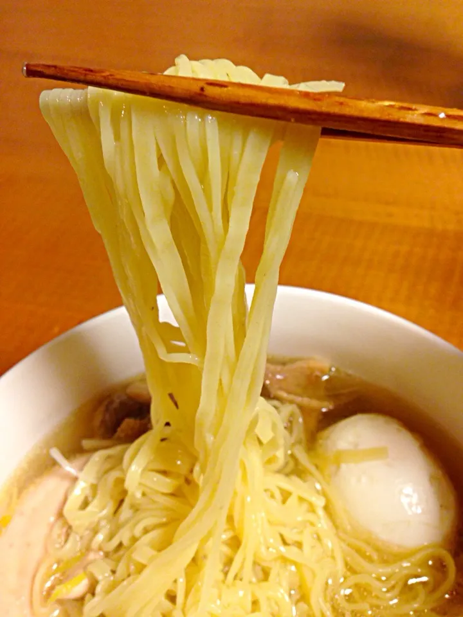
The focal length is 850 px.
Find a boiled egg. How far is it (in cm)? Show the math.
Pixel: (389, 482)
Edge pixels: (335, 424), (447, 544)
Size in the image = √((447 − 335)² + (544 − 424)²) = 164 px
Physical size ≈ 5.0 cm
Distance = focal length × physical size ÷ size in the image = 850 × 5.0 ÷ 164 = 25.9 cm
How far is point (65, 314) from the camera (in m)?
0.31
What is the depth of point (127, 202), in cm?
20.8
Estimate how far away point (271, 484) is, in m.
0.26
